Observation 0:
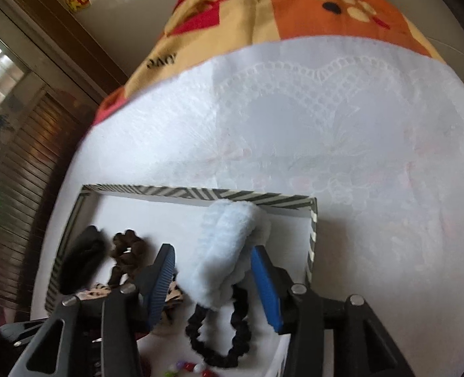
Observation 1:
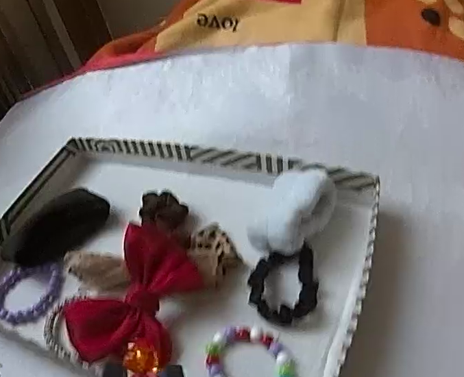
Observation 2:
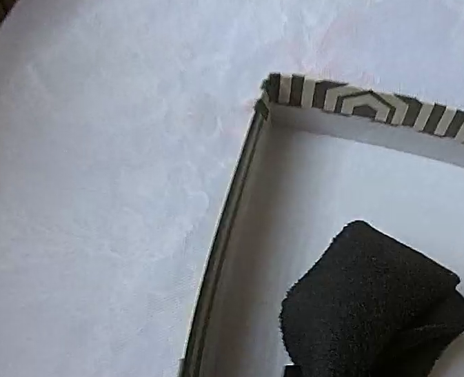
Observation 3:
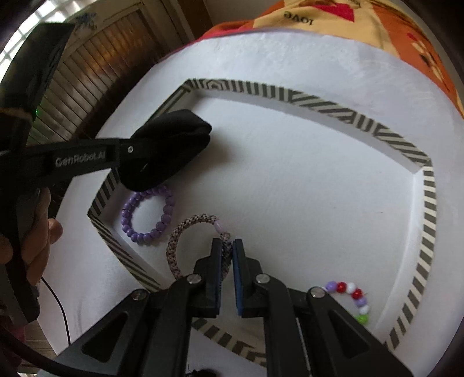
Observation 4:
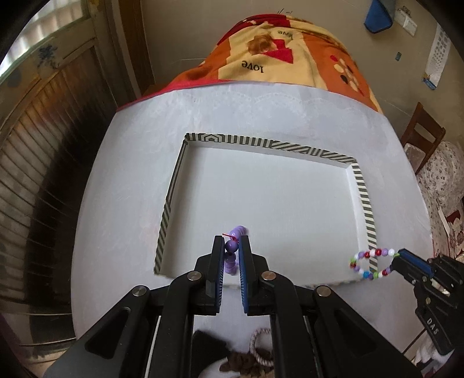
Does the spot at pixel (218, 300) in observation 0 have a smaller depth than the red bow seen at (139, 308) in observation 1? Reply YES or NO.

YES

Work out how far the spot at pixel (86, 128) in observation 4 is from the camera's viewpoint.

33.4 centimetres

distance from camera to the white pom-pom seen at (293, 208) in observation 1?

31.2 centimetres

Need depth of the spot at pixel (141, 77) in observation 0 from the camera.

27.0 centimetres

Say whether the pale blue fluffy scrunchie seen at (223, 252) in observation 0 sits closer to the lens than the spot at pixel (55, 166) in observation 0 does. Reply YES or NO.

YES

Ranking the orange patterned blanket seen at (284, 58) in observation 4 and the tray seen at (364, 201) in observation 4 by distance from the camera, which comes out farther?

The orange patterned blanket

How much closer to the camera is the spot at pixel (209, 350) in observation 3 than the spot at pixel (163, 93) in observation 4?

19.8 centimetres

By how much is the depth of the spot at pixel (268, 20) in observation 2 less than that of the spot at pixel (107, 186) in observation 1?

21.6 centimetres

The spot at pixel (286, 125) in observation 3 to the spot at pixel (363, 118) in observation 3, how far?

8.9 centimetres

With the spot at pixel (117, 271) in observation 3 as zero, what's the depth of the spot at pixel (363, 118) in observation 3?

-4.3 centimetres

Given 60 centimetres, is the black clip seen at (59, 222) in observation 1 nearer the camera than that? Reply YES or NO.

YES

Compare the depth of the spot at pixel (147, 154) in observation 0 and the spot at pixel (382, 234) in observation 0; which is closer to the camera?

The spot at pixel (382, 234) in observation 0

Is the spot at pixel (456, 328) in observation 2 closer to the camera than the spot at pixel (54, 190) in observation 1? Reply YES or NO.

YES

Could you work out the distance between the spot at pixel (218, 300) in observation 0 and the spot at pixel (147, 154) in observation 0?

19.2 centimetres

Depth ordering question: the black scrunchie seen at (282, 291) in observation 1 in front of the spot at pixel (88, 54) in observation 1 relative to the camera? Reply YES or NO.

YES

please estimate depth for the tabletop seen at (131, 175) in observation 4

28.0 centimetres

